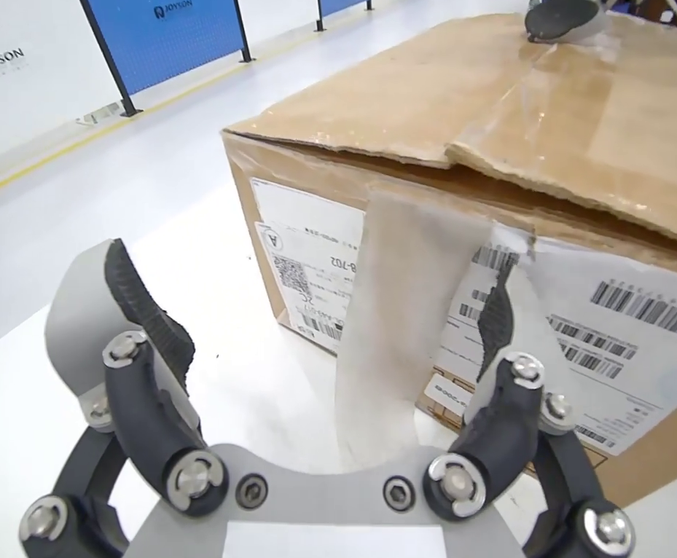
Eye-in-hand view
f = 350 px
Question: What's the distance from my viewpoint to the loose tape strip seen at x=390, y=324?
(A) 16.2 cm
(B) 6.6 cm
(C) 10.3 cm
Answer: (A) 16.2 cm

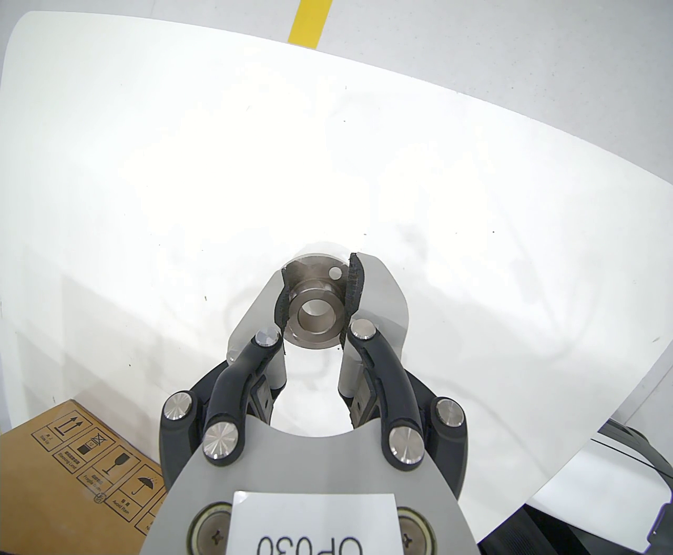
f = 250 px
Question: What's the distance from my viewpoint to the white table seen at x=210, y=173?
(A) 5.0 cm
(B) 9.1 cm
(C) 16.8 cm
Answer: (C) 16.8 cm

